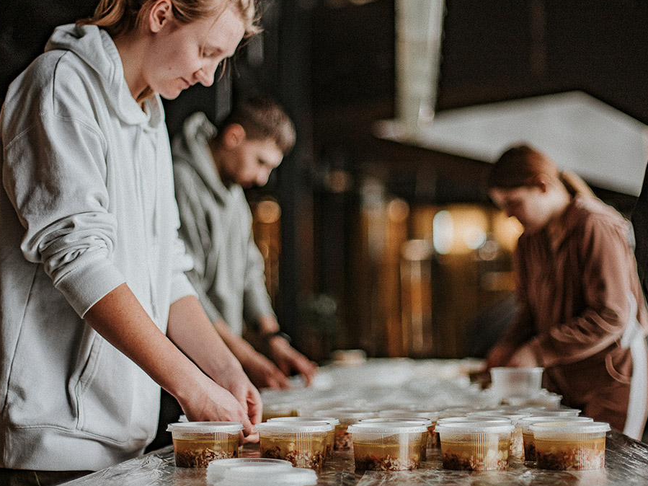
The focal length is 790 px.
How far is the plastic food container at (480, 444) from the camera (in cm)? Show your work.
Endpoints: (435, 430), (515, 429)
Actual size ≈ 13.1 cm
Size in the image = √((515 - 435)² + (430 - 429)²) = 80 px
Distance = focal length · actual size / size in the image = 790 · 13.1 / 80 = 129.4 cm
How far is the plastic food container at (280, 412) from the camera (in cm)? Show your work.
Endpoints: (262, 414), (297, 408)
Actual size ≈ 8.0 cm
Size in the image = √((297 - 262)² + (414 - 408)²) = 36 px
Distance = focal length · actual size / size in the image = 790 · 8.0 / 36 = 175.6 cm
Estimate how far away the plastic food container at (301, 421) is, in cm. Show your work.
Endpoints: (267, 419), (330, 455)
Actual size ≈ 13.4 cm
Size in the image = √((330 - 267)² + (455 - 419)²) = 73 px
Distance = focal length · actual size / size in the image = 790 · 13.4 / 73 = 145.0 cm
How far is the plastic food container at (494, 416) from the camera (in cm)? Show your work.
Endpoints: (466, 414), (529, 414)
Actual size ≈ 11.7 cm
Size in the image = 529 - 466 = 63 px
Distance = focal length · actual size / size in the image = 790 · 11.7 / 63 = 146.7 cm
